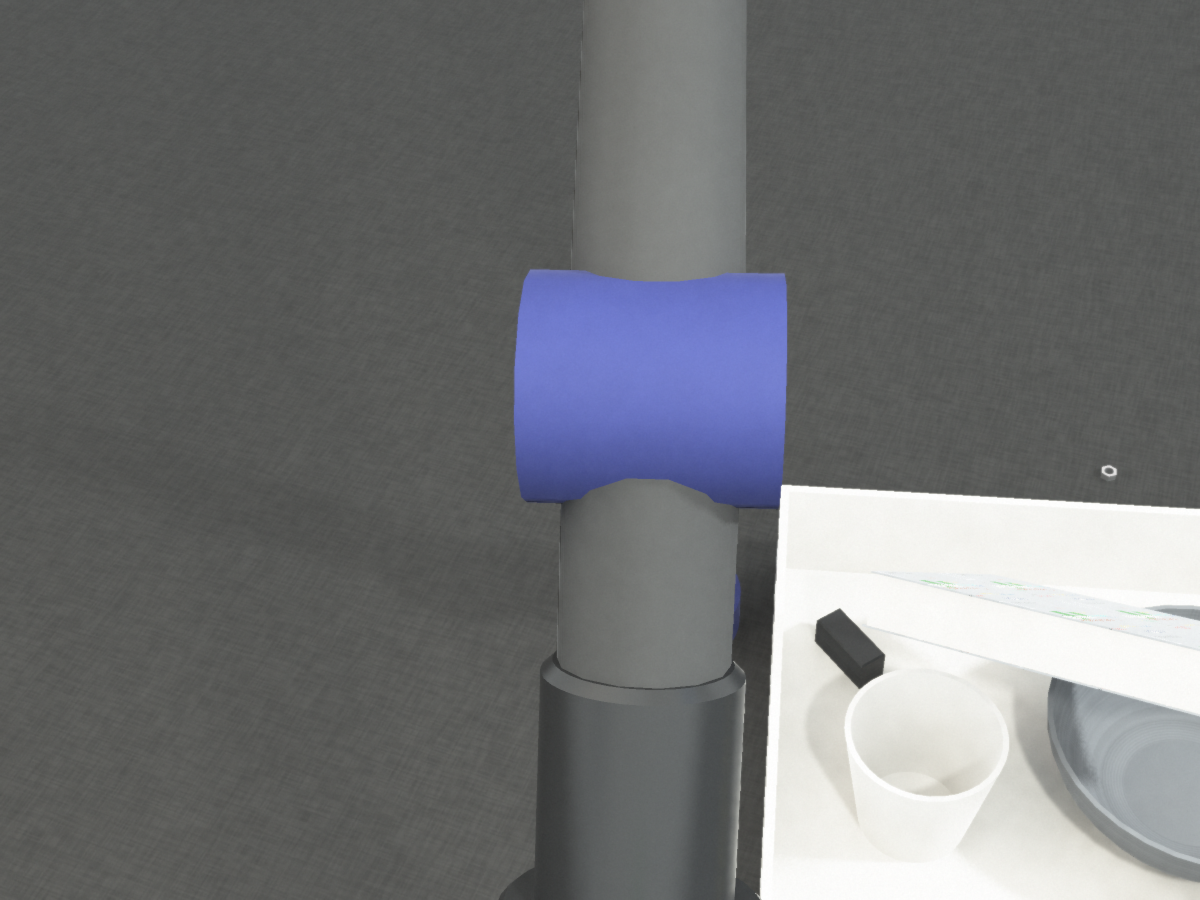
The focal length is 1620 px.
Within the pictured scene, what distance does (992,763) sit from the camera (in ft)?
2.844

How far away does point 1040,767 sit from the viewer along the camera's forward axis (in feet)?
3.075

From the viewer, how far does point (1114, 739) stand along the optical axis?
0.941 meters

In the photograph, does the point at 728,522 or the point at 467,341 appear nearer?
the point at 728,522

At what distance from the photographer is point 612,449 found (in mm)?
379

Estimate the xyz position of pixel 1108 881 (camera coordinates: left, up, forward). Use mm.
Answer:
(-277, -235, 884)

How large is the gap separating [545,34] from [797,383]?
54.1 centimetres

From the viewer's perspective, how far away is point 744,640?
39.96 inches

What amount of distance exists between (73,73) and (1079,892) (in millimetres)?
1158

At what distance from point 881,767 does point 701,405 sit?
0.601 m

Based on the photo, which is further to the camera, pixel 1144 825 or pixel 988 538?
pixel 988 538

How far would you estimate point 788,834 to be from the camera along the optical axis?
91.1 centimetres

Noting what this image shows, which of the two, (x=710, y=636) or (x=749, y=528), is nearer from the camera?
(x=710, y=636)

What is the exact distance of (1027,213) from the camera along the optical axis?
1321 mm

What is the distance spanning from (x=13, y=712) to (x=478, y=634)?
0.945ft

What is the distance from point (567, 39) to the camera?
60.62 inches

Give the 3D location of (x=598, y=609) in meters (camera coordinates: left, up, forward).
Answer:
(0.000, -0.039, 0.393)
